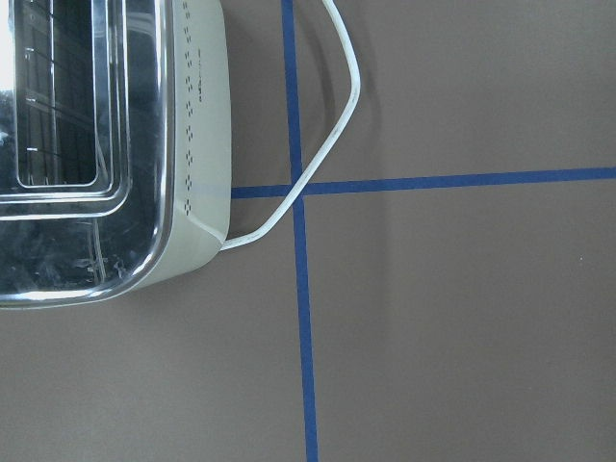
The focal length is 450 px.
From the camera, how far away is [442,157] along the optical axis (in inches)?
15.07

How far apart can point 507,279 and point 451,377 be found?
9.7 centimetres

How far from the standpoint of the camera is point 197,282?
1.268 feet

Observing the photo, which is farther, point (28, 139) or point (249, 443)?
point (249, 443)

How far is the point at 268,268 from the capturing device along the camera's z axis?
0.39 metres

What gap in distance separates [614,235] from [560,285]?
6.3 cm

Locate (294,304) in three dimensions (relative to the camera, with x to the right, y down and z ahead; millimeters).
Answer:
(-12, 62, 386)

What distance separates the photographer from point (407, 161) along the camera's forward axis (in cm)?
38.3

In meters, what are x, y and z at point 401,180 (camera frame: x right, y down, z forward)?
(0.081, -0.045, 0.384)

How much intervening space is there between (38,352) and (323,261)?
26.2 centimetres

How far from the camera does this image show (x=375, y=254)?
1.262 ft

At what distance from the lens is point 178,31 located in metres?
0.22

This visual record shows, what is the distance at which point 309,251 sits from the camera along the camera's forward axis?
0.39 m

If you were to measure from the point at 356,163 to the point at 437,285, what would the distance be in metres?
0.13

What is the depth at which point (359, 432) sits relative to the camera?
1.270 ft

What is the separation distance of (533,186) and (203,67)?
28.6cm

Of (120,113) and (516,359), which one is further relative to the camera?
(516,359)

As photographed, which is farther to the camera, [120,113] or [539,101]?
[539,101]

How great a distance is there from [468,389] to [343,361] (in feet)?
0.36

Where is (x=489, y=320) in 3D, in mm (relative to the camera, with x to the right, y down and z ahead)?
(156, 75, 384)

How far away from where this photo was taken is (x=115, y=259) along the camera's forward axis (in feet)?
0.67
